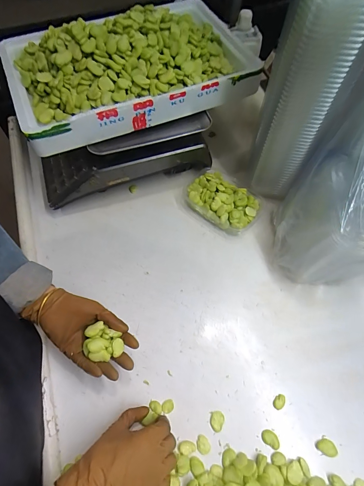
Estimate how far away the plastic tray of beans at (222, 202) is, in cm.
57.3
